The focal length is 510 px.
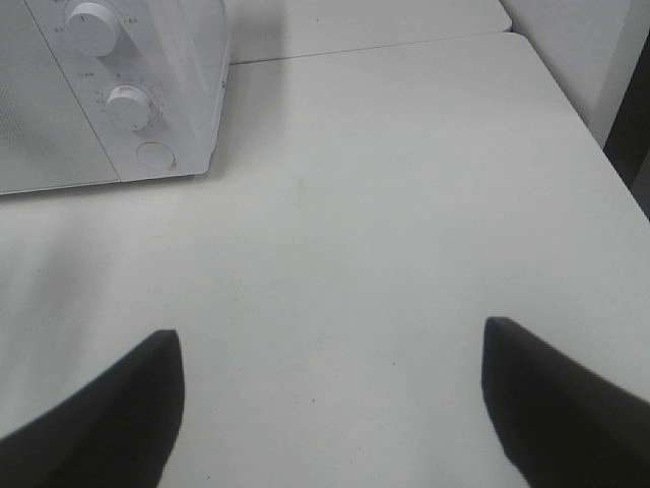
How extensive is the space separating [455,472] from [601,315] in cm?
17.3

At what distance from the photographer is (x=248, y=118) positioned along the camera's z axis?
620mm

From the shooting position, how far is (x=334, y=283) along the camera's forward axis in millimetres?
445

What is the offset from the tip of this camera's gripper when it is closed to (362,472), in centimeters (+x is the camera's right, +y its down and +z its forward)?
(2.0, 12.5, 22.4)

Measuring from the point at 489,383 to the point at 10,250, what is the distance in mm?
525

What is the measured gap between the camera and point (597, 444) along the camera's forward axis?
76 millimetres

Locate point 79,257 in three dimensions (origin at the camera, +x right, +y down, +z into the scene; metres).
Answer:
(-0.237, 0.031, 0.494)

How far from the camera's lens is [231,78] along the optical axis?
68.2 cm

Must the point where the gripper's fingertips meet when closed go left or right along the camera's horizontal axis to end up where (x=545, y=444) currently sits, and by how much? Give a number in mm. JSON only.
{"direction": "right", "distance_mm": 35}

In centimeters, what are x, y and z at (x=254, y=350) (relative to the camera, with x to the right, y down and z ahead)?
(-5.7, 10.0, 40.8)

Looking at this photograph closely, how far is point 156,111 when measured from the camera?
0.474m

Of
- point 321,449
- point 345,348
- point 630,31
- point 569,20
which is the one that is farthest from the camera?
point 569,20

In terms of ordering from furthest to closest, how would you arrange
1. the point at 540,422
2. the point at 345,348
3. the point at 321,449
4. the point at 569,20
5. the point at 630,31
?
the point at 569,20
the point at 630,31
the point at 345,348
the point at 321,449
the point at 540,422

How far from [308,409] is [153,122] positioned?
29.6 centimetres

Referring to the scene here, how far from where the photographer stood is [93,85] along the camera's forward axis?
0.451 metres

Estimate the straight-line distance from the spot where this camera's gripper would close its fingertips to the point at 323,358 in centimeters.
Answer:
29.0

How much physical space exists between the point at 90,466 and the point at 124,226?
0.474 m

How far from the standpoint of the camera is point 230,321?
0.429 m

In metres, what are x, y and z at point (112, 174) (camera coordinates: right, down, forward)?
(-0.219, -0.053, 0.527)

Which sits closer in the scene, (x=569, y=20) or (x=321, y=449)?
(x=321, y=449)

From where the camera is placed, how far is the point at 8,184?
20.84 inches

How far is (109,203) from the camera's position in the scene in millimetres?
540

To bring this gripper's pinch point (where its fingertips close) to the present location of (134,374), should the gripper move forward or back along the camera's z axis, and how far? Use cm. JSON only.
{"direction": "back", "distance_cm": 2.3}

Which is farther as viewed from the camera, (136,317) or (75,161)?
(75,161)

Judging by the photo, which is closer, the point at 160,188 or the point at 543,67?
the point at 160,188

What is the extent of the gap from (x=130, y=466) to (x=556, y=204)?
1.545 feet

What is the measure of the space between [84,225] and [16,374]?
0.533 feet
